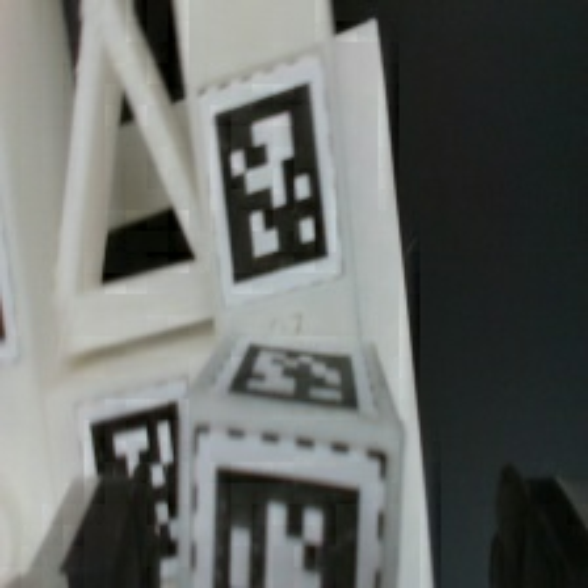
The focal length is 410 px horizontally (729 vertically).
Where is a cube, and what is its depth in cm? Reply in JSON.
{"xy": [295, 455], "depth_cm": 6.2}
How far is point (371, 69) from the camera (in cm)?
15.1
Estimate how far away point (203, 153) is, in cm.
9.0
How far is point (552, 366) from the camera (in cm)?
18.3
